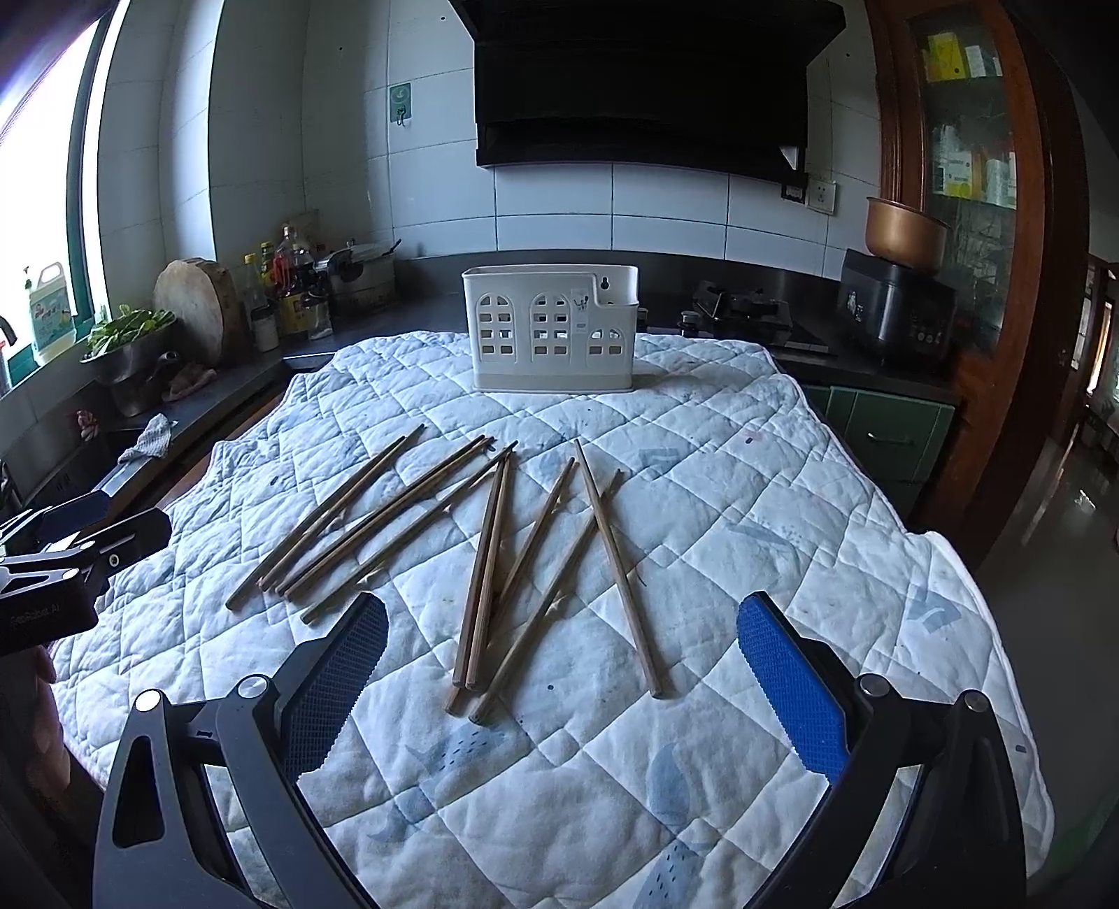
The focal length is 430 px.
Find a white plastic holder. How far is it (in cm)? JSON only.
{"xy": [545, 326], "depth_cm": 45.2}
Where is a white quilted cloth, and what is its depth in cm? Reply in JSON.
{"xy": [596, 793], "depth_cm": 15.3}
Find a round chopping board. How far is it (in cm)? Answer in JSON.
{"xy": [203, 317], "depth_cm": 66.8}
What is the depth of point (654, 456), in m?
0.381
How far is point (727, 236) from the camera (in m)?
1.018
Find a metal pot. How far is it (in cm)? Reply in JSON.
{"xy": [887, 231], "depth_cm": 62.9}
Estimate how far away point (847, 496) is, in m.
0.322
